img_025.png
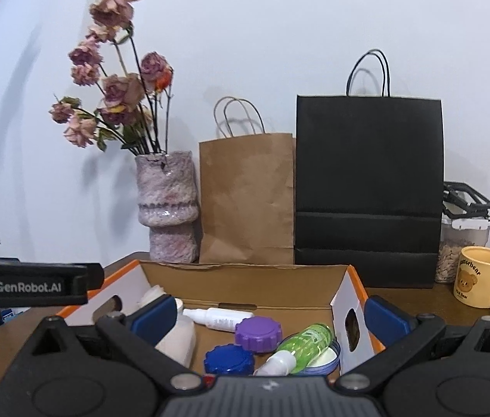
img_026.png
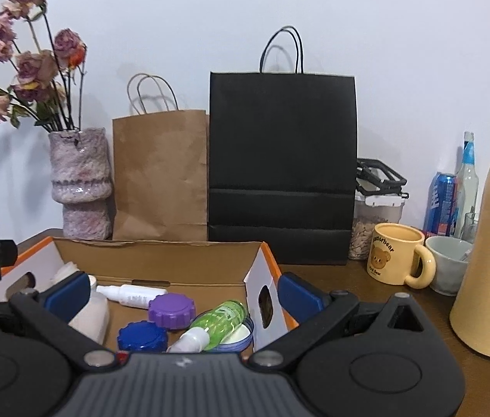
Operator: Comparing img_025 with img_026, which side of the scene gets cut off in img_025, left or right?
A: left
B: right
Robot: B: right
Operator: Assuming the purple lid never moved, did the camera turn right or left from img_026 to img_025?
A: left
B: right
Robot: A: left
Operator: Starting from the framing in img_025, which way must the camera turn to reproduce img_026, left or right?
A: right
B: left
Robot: A: right
